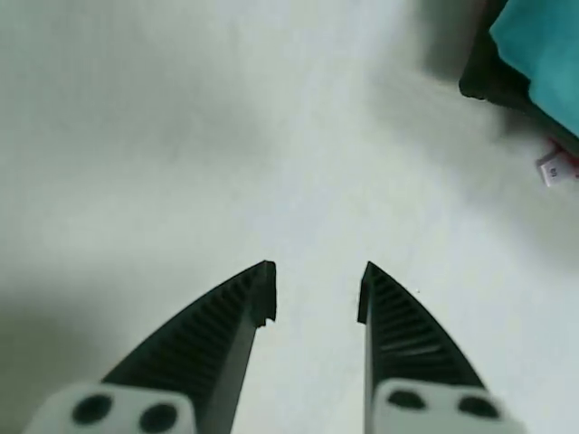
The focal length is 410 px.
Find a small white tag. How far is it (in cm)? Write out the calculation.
Position in the image: (555, 167)
Opposite edges: (549, 154), (561, 180)
Size in the image = sqrt((561 - 549)^2 + (180 - 154)^2) = 29 px
Actual size: about 1.5 cm
Depth = focal length * actual size / size in the image = 410 * 1.5 / 29 = 21.2 cm
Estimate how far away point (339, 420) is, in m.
0.204
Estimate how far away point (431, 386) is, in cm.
7.9
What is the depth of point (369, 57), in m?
0.187
